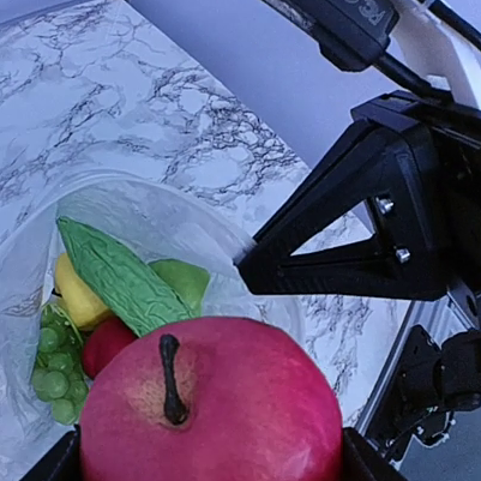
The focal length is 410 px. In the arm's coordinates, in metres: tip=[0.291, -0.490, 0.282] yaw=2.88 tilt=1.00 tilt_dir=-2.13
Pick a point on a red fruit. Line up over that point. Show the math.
Red fruit: at (251, 455)
Where the gripper would land: (210, 452)
Offset right in the picture ≈ -0.005 m, ignoring height (the point only appears right of the landing spot because of the viewpoint)
Offset up in the picture ≈ 0.000 m
Picture right, in the arm's axes = (cos(yaw), sin(yaw)) = (cos(2.88), sin(2.88)) = (-0.966, 0.259)
Picture up, in the arm's axes = (-sin(yaw), cos(yaw)) = (-0.259, -0.966)
Move = offset right · picture right + offset up · picture up = -0.005 · (-0.966, 0.259) + 0.000 · (-0.259, -0.966) = (0.005, -0.001) m
New position = tip + move = (0.291, -0.490) + (0.005, -0.001) = (0.296, -0.491) m
Distance to move = √(0.005² + (-0.001)²) = 0.005 m
Already lined up (within 0.02 m)? 0.005 < 0.02, so yes
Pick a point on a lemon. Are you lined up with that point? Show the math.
Lemon: at (85, 308)
Where the gripper would land: (210, 452)
Offset right in the picture ≈ -0.015 m
Offset up in the picture ≈ 0.098 m
Picture right, in the arm's axes = (cos(yaw), sin(yaw)) = (cos(2.88), sin(2.88)) = (-0.966, 0.259)
Picture up, in the arm's axes = (-sin(yaw), cos(yaw)) = (-0.259, -0.966)
Move = offset right · picture right + offset up · picture up = -0.015 · (-0.966, 0.259) + 0.098 · (-0.259, -0.966) = (-0.011, -0.099) m
New position = tip + move = (0.291, -0.490) + (-0.011, -0.099) = (0.280, -0.589) m
Distance to move = √((-0.011)² + (-0.099)²) = 0.100 m
Lined up (within 0.02 m)? 0.100 ≥ 0.02, so no
